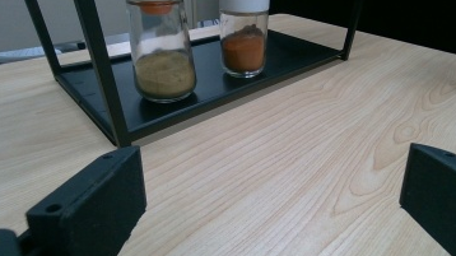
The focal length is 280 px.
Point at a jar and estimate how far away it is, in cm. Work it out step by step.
Position in the image: (161, 52)
Opposite edges: (131, 46), (188, 38)
Apparent span = √((188 − 131)² + (46 − 38)²) = 58 px
Real span ≈ 6.0 cm
Distance = focal length × real span / apparent span = 280 × 6.0 / 58 = 29.0 cm
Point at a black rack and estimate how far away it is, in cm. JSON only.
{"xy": [144, 119], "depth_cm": 30.0}
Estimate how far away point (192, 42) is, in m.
0.496
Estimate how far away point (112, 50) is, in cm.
49.0
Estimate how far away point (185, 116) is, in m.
0.309
